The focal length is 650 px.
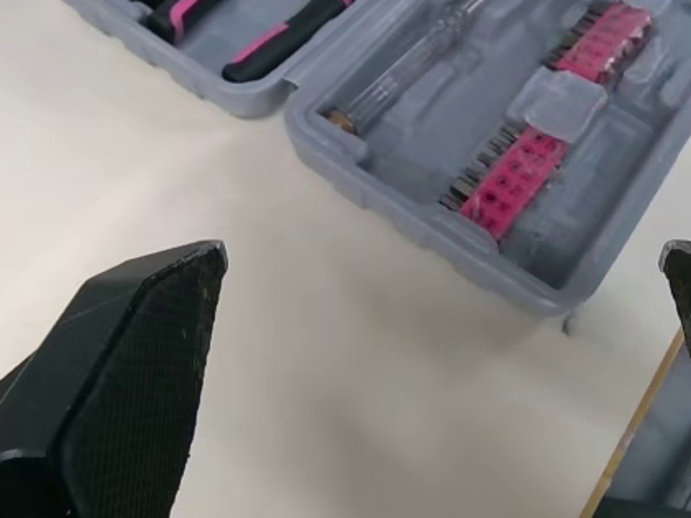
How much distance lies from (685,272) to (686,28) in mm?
204

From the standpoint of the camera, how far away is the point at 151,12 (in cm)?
24.5

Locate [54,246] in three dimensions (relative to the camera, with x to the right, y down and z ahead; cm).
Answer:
(-9.4, -0.4, 21.7)

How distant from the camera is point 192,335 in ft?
0.293

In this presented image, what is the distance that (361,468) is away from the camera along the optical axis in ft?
0.620

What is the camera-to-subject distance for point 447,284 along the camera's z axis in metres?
0.211

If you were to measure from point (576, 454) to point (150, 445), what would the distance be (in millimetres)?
151

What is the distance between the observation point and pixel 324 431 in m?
0.193

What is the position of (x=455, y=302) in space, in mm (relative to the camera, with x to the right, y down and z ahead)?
(36, 14, 209)

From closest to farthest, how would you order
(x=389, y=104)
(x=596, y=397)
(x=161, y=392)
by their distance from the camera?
1. (x=161, y=392)
2. (x=596, y=397)
3. (x=389, y=104)

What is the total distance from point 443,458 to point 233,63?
15.2 centimetres

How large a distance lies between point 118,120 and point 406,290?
122 millimetres

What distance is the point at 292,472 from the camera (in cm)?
18.8

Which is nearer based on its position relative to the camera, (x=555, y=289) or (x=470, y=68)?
(x=555, y=289)

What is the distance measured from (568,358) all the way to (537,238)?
0.040 meters

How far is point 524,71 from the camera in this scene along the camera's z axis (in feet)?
0.797

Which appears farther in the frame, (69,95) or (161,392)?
(69,95)

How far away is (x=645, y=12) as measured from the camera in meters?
0.246

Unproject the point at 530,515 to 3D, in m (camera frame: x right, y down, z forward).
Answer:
(0.053, 0.072, 0.184)

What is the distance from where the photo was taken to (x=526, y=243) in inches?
8.40

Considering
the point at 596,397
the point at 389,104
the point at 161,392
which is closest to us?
the point at 161,392

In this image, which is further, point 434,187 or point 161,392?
point 434,187

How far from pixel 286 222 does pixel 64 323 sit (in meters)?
0.151
